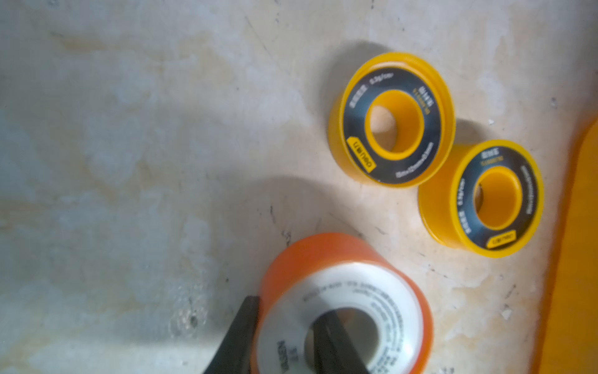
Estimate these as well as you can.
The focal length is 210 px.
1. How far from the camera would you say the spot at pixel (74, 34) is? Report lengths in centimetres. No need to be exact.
9 cm
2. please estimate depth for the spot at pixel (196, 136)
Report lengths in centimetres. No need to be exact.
10 cm
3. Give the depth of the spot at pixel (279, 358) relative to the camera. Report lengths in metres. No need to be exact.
0.07 m
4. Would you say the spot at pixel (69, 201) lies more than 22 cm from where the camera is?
no
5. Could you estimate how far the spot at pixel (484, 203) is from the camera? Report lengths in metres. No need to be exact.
0.12 m
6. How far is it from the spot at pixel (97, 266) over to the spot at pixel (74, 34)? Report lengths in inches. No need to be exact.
4 in
